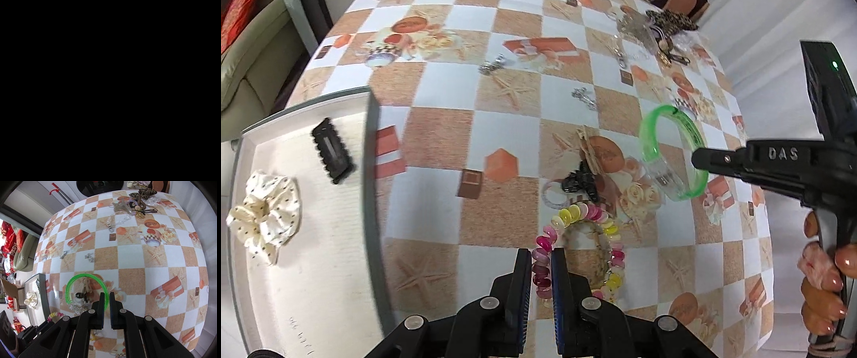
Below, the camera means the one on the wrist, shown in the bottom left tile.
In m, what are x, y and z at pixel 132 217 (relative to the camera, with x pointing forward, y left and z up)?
(0.216, -0.086, 0.185)

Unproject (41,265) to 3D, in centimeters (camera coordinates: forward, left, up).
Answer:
(30.7, 30.6, 3.9)

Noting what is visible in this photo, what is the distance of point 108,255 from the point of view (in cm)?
22.0

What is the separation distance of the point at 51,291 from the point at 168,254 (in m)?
0.399

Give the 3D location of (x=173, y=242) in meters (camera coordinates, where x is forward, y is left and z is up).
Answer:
(0.171, -0.196, 0.092)

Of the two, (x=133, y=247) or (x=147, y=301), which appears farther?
(x=133, y=247)

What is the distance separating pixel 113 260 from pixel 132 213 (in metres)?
0.170

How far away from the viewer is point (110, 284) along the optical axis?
8.16 inches

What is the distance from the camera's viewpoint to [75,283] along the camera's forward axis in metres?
0.235

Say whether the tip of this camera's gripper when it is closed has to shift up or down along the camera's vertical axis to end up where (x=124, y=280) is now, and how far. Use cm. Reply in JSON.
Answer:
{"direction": "up", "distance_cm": 2.0}

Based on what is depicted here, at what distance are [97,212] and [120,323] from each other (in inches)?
13.36

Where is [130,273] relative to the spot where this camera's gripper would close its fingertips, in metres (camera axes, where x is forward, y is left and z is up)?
(0.068, -0.056, 0.036)

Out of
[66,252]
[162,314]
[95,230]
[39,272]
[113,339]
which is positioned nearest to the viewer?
[162,314]

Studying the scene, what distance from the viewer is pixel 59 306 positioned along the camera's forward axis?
24.3 centimetres

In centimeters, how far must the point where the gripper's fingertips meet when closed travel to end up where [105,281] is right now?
8.3

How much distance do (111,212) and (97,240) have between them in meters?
0.129

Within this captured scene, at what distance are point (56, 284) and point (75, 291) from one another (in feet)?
0.311

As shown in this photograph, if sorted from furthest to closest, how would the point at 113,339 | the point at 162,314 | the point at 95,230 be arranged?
the point at 95,230 > the point at 113,339 > the point at 162,314

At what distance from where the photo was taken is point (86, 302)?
0.712ft

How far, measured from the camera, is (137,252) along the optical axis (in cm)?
19.9

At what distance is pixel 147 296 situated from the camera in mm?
177

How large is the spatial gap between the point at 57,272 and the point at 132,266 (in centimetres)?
24.8

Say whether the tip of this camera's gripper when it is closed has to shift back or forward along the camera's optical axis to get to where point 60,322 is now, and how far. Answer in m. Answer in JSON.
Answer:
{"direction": "back", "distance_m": 0.075}

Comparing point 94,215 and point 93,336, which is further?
point 94,215

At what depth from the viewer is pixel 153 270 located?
0.182 metres

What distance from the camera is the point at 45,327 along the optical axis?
0.122m

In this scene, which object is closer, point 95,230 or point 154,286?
point 154,286
